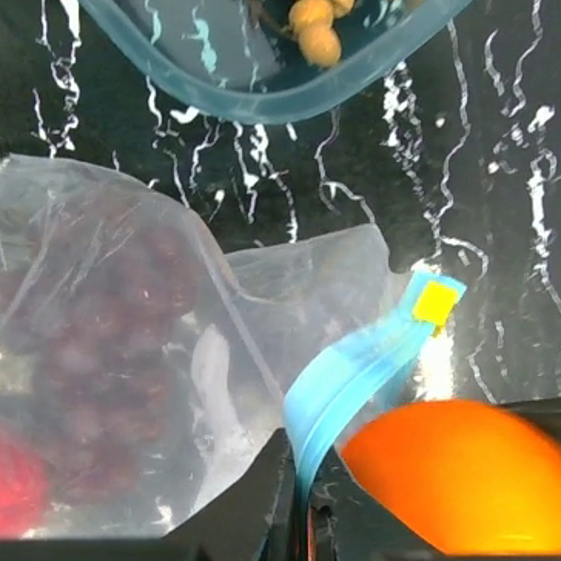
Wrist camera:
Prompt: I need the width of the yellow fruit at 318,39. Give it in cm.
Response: 2.1

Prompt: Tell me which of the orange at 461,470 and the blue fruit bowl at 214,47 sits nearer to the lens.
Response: orange

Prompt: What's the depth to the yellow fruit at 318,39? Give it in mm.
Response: 322

